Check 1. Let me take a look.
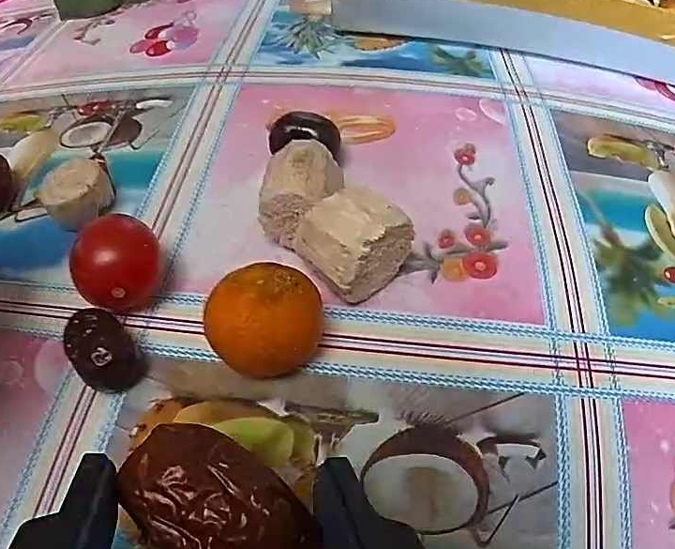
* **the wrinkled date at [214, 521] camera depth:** 10.1 cm
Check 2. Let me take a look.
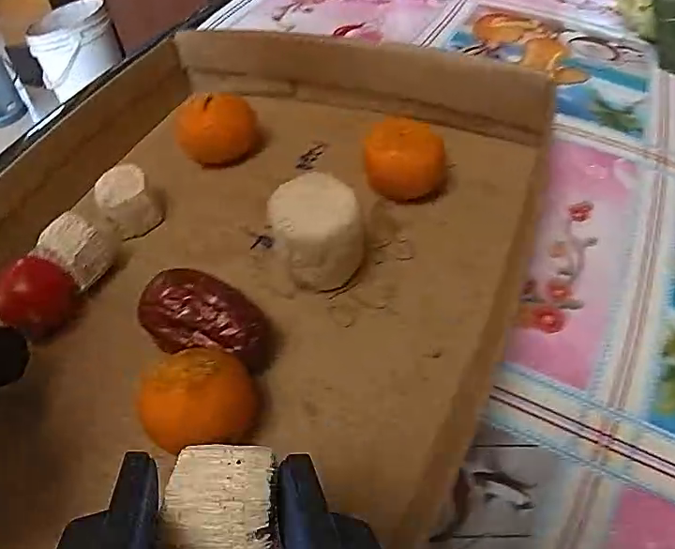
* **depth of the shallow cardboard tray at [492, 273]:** 20.0 cm
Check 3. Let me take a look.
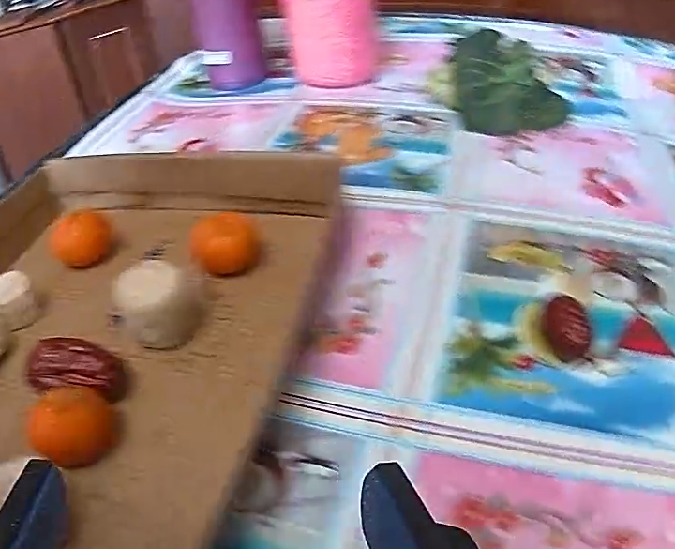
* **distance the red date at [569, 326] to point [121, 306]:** 18.9 cm
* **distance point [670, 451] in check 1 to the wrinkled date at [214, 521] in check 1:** 13.0 cm
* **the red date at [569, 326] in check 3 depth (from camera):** 22.7 cm
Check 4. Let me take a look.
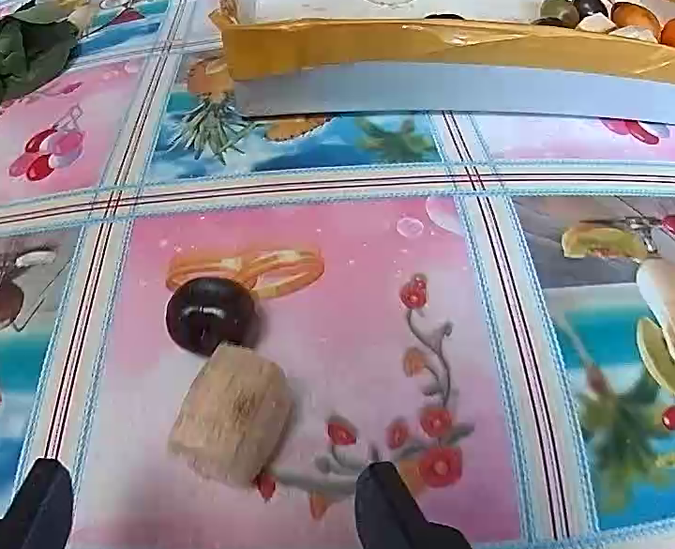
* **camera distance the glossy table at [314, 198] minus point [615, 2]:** -11.3 cm
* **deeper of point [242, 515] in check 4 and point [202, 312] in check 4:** point [202, 312] in check 4
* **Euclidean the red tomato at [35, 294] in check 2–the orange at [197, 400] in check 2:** 8.3 cm
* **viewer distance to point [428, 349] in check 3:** 24.3 cm
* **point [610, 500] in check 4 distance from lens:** 13.9 cm
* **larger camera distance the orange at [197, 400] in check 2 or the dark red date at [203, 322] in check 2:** the dark red date
